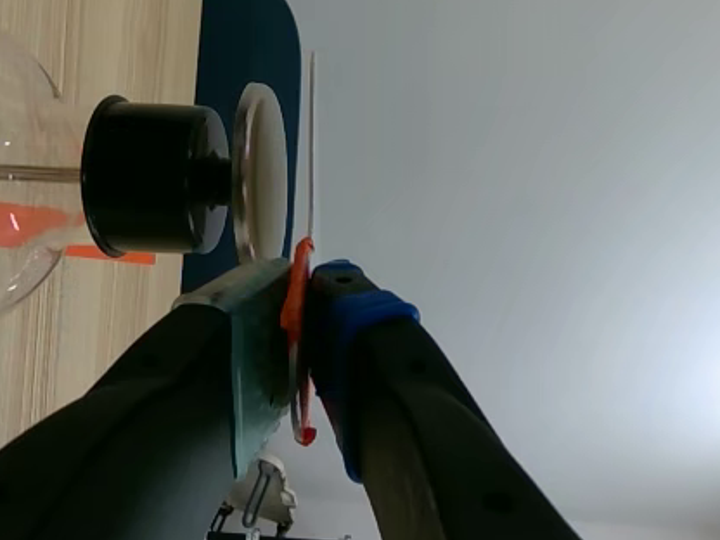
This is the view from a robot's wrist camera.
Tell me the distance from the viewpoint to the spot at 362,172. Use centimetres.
131.5 cm
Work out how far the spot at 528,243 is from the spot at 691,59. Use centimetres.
46.9 cm
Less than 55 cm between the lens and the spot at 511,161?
No
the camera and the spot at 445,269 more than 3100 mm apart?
No
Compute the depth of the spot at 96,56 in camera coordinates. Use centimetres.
39.3 cm
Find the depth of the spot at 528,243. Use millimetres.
1409 mm
